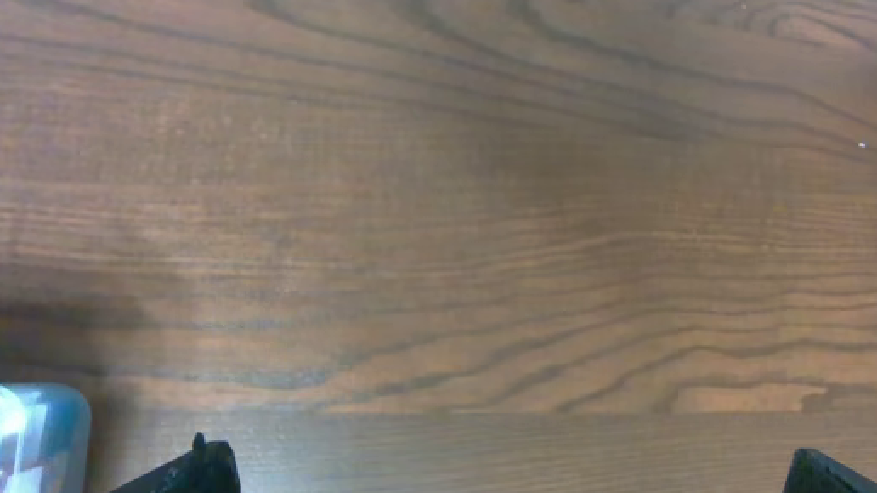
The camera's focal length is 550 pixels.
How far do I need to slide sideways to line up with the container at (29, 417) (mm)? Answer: Left 214 mm
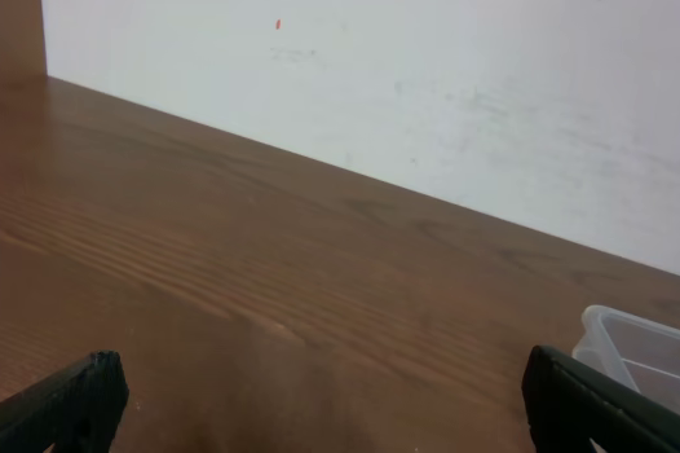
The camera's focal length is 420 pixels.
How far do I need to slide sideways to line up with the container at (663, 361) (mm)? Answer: Right 238 mm
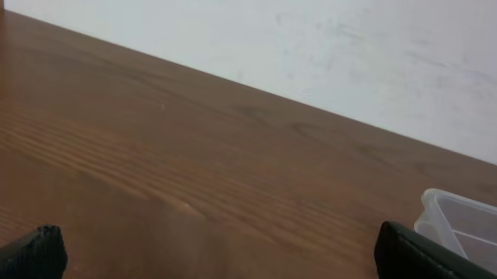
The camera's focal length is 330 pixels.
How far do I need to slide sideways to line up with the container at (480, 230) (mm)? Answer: Right 234 mm
